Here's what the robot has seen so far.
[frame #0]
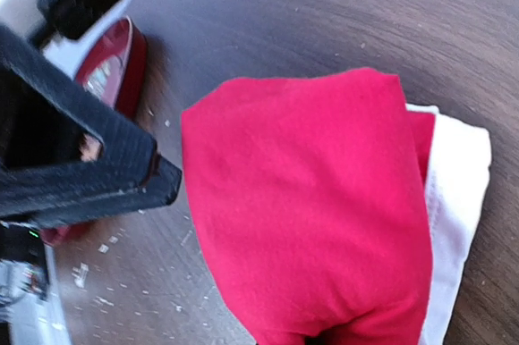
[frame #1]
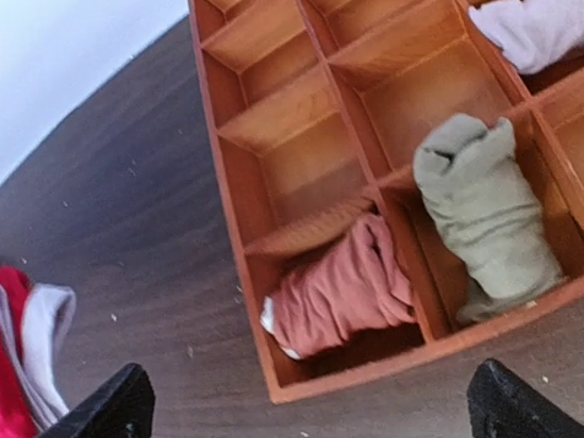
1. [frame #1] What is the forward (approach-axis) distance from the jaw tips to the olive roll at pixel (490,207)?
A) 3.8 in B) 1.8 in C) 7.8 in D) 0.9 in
A
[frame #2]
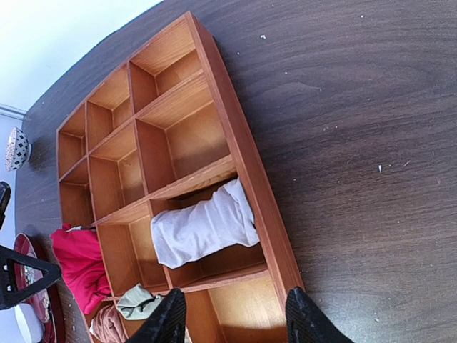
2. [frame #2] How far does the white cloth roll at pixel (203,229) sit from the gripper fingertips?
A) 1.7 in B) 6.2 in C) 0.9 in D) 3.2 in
D
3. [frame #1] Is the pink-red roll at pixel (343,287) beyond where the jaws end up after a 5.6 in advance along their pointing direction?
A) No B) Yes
A
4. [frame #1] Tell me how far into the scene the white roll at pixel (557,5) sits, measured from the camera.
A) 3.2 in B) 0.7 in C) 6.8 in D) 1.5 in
C
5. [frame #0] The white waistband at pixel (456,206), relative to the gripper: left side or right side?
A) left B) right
B
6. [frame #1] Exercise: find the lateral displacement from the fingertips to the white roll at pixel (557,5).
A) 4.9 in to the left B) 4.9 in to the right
B
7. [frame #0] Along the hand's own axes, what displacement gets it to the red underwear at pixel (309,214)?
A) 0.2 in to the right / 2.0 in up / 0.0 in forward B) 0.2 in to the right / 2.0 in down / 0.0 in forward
A
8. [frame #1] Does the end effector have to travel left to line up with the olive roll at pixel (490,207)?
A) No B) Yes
A
